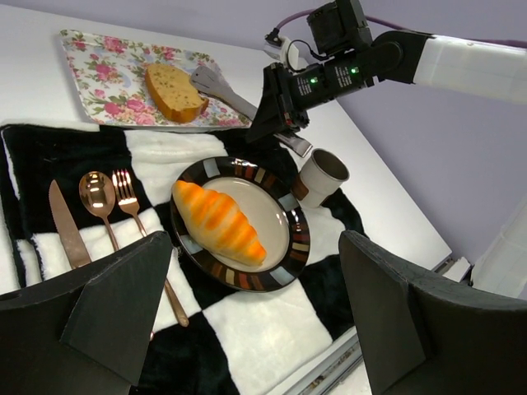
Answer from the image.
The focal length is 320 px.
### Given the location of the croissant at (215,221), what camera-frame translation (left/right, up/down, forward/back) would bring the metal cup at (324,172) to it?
left: 6.5 inches, down: 3.0 inches and back: 6.9 inches

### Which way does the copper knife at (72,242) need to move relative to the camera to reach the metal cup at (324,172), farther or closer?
farther

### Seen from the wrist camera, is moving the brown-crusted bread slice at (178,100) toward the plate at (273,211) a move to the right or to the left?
right

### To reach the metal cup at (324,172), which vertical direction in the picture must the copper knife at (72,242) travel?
up

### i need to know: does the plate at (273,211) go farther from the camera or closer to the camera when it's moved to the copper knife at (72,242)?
closer

